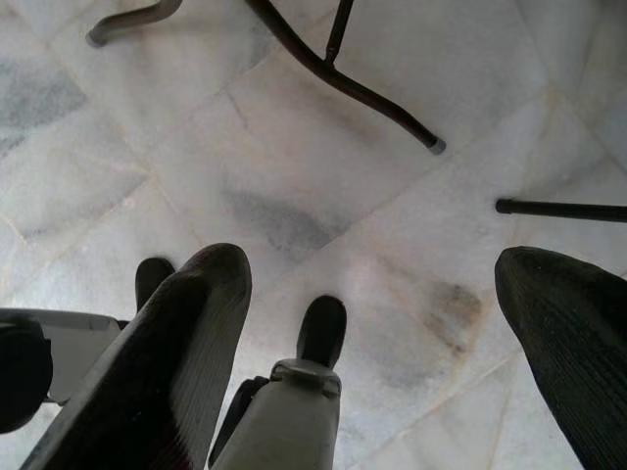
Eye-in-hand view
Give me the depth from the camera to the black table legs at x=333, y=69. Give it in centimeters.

53.2 cm.

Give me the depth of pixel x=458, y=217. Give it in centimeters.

66.0 cm.

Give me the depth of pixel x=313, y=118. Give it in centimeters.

67.4 cm.

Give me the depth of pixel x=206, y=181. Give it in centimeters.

67.8 cm.

